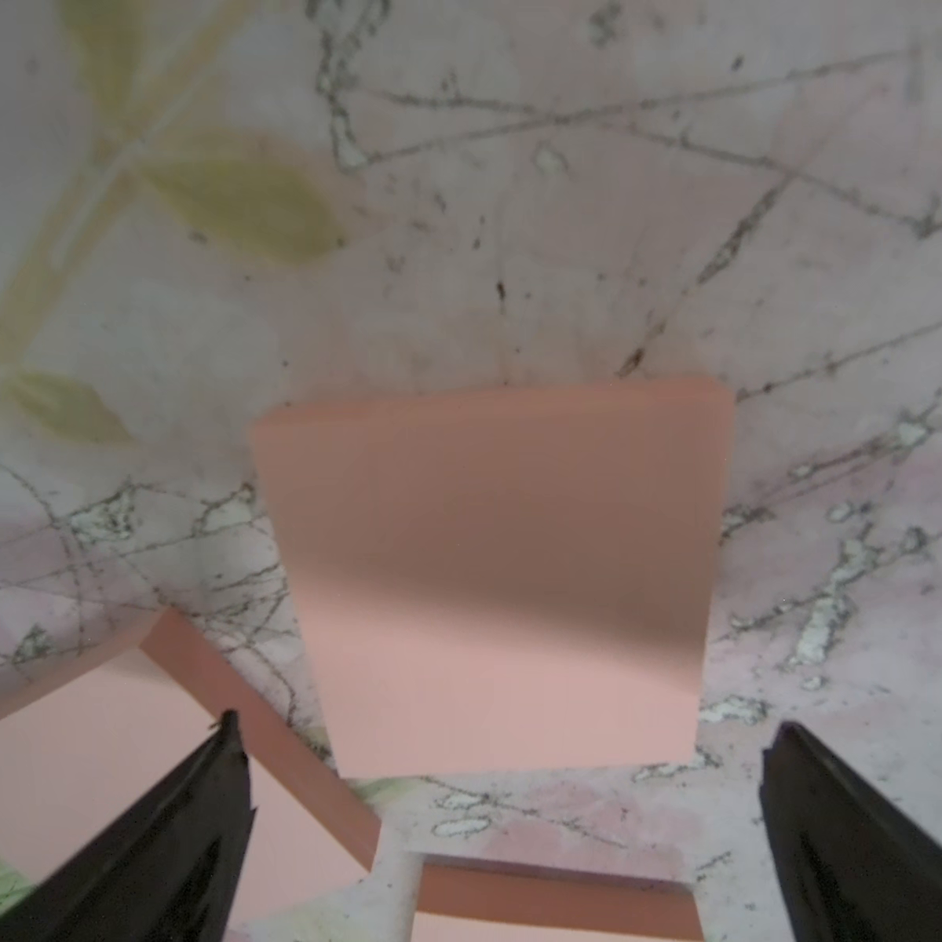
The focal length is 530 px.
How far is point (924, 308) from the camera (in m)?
0.085
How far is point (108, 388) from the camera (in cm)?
9.1
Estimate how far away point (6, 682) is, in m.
0.119
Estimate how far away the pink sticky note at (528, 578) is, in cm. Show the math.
Actual size ≈ 7.6 cm
Opposite edges: (292, 592), (714, 568)
Size in pixels = √((714 - 292)² + (592 - 568)²) = 423 px
Distance from the camera = focal length × actual size / size in pixels = 530 × 7.6 / 423 = 9.5 cm
